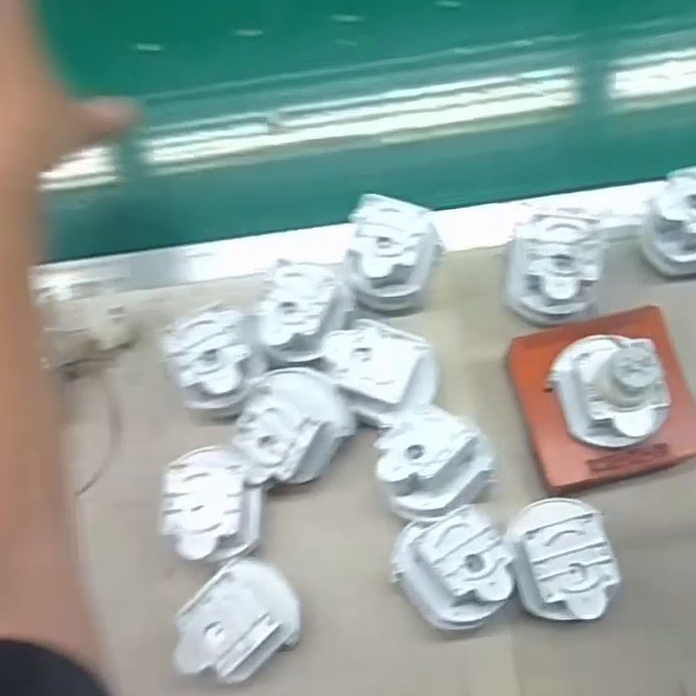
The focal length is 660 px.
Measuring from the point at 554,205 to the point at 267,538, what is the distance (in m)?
0.31

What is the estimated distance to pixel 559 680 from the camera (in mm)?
371

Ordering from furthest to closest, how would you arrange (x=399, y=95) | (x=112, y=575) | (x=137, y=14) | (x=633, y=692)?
(x=137, y=14), (x=399, y=95), (x=112, y=575), (x=633, y=692)

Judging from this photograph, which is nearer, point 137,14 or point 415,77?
point 415,77

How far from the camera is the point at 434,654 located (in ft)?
1.23

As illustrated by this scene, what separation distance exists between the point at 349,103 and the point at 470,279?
6.74 inches

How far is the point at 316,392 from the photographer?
40.4cm

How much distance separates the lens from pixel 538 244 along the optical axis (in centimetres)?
43.2

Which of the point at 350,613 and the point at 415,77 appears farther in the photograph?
the point at 415,77

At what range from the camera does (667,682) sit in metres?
0.36

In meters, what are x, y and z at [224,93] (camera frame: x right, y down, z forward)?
(-0.090, -0.180, 0.541)

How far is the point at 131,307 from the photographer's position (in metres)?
0.47

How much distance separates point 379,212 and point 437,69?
16.4 centimetres

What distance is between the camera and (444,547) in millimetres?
360

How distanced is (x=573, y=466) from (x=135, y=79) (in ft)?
1.40

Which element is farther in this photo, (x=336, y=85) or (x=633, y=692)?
(x=336, y=85)

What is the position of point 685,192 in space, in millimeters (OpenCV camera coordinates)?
(213, -92, 433)

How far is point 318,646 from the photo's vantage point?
1.260 feet

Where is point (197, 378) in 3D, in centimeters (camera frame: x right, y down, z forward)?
(-9.2, 2.4, 41.6)

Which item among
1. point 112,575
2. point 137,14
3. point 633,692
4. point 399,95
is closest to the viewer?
point 633,692

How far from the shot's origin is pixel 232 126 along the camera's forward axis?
0.54 meters

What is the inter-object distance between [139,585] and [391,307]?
0.819 feet

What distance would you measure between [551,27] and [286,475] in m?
0.41
